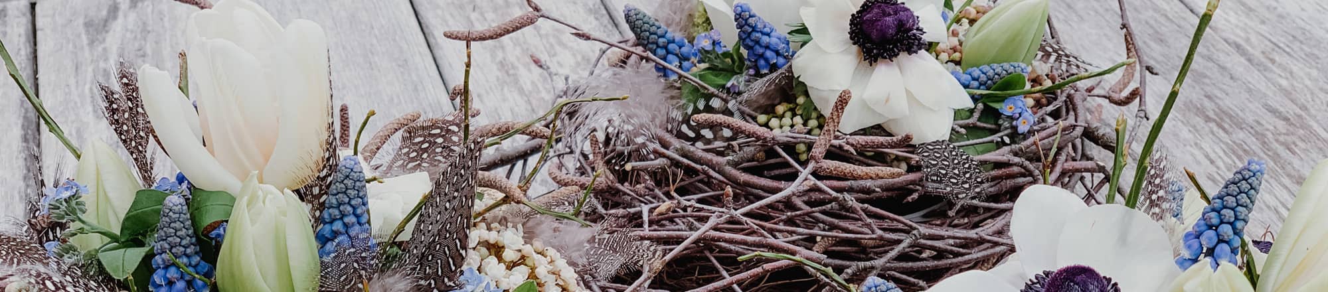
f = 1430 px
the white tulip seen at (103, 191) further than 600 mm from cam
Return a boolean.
false
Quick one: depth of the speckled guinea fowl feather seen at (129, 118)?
about 437 mm
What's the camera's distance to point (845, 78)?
about 610 mm
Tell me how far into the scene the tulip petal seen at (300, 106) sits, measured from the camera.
about 406 mm
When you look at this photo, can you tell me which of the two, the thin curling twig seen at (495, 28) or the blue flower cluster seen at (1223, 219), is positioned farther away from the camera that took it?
the thin curling twig
